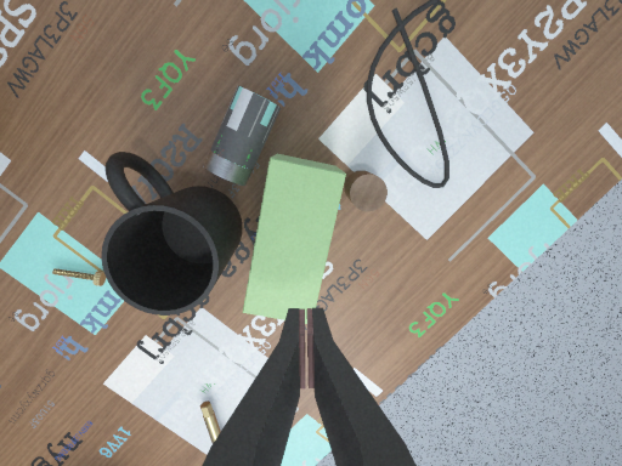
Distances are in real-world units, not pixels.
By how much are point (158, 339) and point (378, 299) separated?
0.627ft

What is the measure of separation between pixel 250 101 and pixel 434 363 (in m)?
1.336

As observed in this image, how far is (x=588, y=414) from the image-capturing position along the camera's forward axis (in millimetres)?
1430

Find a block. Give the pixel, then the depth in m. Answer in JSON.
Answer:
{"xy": [293, 236], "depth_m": 0.230}

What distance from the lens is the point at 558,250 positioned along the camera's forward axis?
1271mm

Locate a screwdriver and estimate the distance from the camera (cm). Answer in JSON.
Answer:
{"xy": [210, 420], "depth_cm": 32.6}

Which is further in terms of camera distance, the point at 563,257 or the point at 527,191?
the point at 563,257

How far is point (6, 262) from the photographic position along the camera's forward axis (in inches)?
11.97

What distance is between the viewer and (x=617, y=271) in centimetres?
129.4

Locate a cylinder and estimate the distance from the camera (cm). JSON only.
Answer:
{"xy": [366, 191], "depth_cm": 26.1}

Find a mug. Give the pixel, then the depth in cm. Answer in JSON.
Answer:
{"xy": [167, 244], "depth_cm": 29.8}

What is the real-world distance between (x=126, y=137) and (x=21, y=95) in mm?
78

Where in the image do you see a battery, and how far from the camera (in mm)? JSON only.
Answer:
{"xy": [242, 136], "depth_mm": 254}

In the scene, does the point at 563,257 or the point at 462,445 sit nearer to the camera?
the point at 563,257

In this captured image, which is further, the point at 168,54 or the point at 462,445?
the point at 462,445

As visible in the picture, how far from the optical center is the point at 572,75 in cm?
28.1

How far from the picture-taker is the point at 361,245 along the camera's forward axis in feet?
1.011

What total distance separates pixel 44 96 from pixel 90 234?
0.347ft

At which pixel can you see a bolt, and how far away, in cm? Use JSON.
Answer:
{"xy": [95, 277], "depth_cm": 29.7}

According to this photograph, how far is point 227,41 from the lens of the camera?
0.885 ft

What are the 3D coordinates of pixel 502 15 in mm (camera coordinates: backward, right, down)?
(-270, 137, -156)

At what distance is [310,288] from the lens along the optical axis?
0.782 feet

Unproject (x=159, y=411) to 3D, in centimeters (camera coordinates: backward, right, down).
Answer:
(-34.0, -13.6, 16.2)
